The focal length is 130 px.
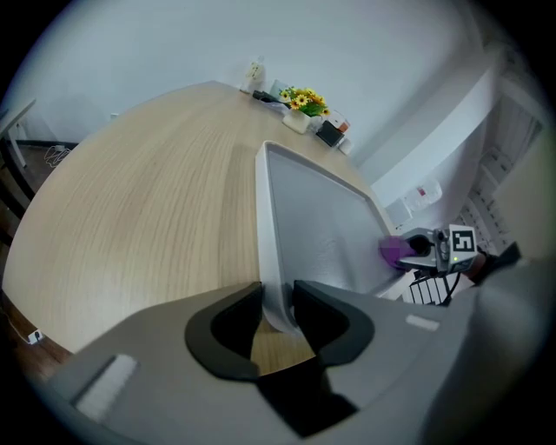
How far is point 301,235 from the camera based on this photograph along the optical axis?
153 millimetres

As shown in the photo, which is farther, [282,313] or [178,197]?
[178,197]

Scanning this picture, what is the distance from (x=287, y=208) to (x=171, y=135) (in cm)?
21.5

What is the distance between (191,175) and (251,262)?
0.12 metres

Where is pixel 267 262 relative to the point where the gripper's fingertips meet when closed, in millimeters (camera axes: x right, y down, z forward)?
(-18, -14, 8)

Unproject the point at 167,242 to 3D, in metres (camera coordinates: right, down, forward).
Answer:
(-0.094, 0.019, 0.091)

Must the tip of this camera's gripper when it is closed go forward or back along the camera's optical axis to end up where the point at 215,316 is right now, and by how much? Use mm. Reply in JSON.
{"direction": "back", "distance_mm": 63}

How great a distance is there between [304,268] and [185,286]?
110mm

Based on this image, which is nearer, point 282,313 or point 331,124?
point 282,313

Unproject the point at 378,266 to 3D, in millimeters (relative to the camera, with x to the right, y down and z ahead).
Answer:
(191, 87, 207)

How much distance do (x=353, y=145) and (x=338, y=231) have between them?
879mm

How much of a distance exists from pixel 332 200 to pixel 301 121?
1.278 ft

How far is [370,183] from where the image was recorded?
1007 millimetres

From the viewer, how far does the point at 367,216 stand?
0.31 meters

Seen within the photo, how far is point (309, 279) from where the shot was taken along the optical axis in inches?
5.00

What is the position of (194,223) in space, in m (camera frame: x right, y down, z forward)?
(-0.080, 0.003, 0.112)

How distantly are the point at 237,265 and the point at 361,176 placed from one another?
852 millimetres

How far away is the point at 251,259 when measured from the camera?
4.85 inches

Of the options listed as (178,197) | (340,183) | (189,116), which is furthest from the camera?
(340,183)

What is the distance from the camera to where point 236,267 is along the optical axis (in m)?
0.11

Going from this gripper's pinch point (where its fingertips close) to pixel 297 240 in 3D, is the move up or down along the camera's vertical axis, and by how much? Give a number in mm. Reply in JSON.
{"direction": "up", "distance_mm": 31}

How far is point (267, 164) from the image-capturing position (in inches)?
6.45

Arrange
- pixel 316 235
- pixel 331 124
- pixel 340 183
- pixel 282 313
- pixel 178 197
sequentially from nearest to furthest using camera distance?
pixel 282 313 → pixel 178 197 → pixel 316 235 → pixel 340 183 → pixel 331 124

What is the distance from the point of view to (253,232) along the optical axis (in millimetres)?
140

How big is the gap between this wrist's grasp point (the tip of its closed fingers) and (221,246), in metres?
0.07

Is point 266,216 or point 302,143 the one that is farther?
point 302,143

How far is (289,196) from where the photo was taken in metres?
0.18
